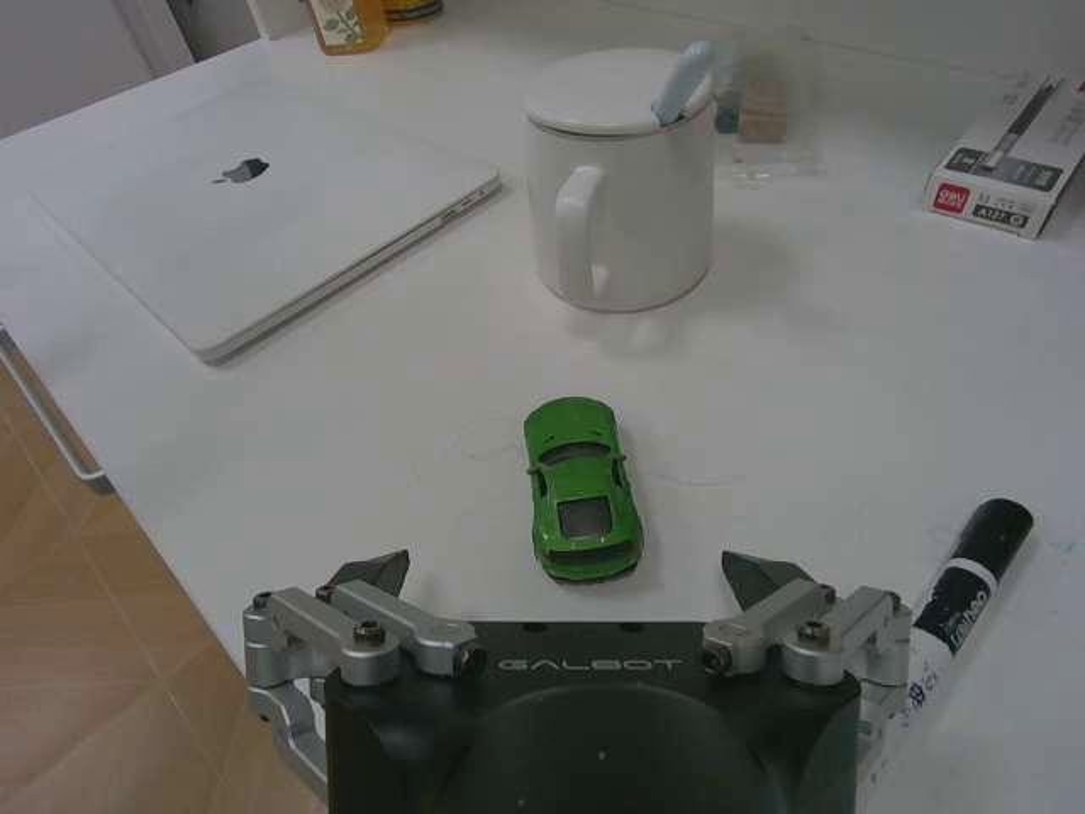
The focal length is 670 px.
**wondering how long the white ceramic mug is
A. 0.07 metres
B. 0.12 metres**
B. 0.12 metres

**check: width of the white ceramic mug < 0.1 metres?
A. No
B. Yes**
B. Yes

**depth from camera for the closed silver-white laptop
A. 0.20 metres
B. 0.41 metres
C. 0.29 metres**
B. 0.41 metres

